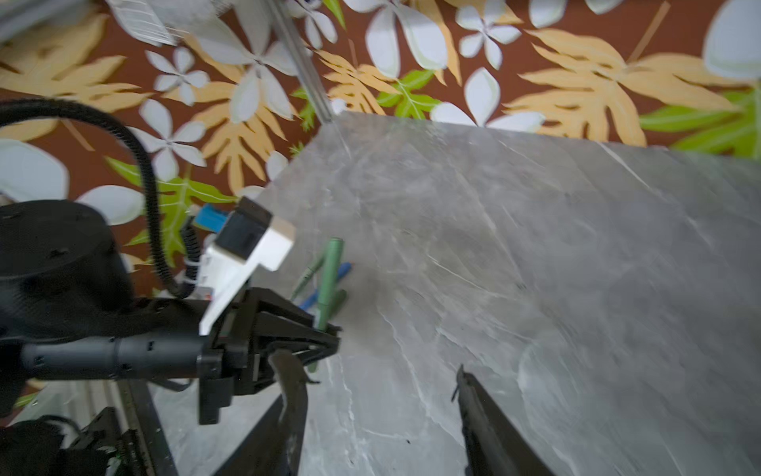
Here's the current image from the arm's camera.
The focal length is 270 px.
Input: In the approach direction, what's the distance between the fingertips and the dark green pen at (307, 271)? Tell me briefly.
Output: 322 mm along the approach axis.
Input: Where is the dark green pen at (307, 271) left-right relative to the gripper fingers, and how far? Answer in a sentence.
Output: That's 119 mm left.
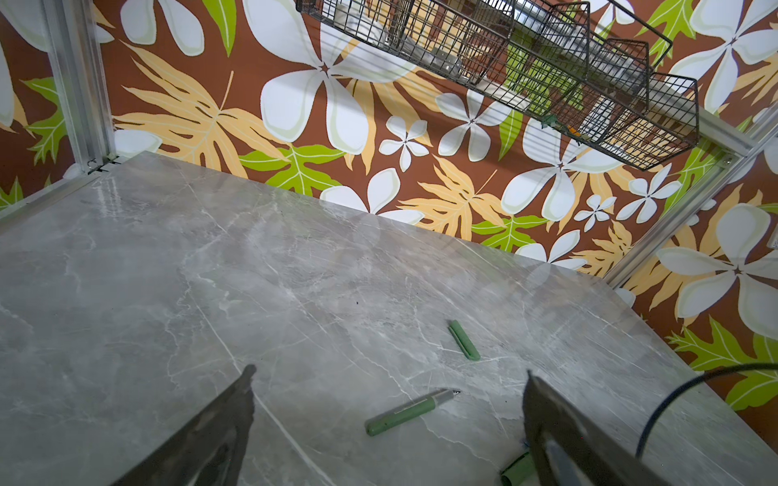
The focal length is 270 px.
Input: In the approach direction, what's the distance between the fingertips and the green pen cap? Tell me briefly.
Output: 222 mm along the approach axis.
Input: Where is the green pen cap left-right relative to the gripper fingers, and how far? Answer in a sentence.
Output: That's 110 mm right.
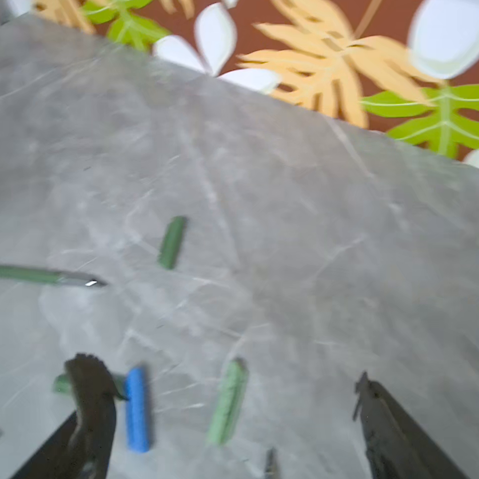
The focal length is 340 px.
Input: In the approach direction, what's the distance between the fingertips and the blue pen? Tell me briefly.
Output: 79 mm along the approach axis.
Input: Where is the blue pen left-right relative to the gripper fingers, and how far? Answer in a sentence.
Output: That's 28 mm right.
